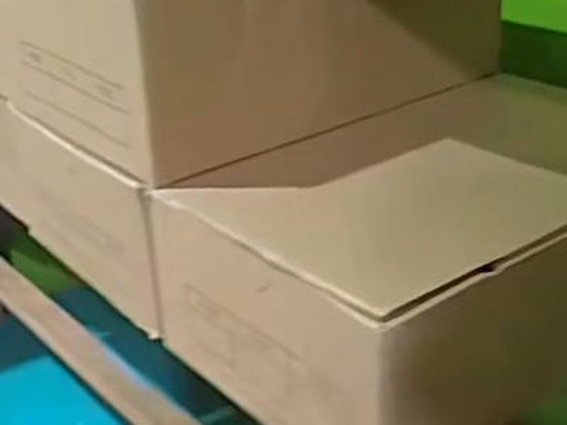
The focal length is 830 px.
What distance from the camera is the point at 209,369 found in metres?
0.495

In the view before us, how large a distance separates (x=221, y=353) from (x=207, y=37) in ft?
0.585

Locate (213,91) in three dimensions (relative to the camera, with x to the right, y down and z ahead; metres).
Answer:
(-0.040, -0.070, 0.486)

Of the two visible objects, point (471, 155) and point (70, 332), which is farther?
point (70, 332)

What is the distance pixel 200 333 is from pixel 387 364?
6.19 inches

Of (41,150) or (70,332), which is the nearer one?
(41,150)

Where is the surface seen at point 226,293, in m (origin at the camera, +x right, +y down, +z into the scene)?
(-0.031, 0.045, 0.454)

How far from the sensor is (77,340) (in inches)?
33.87

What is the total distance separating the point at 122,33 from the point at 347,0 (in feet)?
0.488

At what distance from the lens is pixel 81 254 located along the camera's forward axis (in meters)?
0.601

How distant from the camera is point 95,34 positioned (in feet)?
1.561

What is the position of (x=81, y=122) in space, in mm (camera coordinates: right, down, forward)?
(-128, -57, 532)

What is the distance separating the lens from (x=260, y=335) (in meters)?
0.440

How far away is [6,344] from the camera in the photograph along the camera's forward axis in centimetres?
134.1

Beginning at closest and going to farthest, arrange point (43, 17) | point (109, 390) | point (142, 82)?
point (142, 82) < point (43, 17) < point (109, 390)

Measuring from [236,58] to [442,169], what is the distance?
0.476ft

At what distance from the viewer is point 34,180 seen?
25.02 inches

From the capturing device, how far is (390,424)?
0.375 m

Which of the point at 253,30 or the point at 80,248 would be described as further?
the point at 80,248

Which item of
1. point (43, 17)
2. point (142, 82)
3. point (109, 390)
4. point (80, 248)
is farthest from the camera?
point (109, 390)

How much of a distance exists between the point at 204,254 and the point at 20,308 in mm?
542

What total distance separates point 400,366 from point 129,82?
217mm

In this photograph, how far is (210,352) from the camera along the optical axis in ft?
1.592
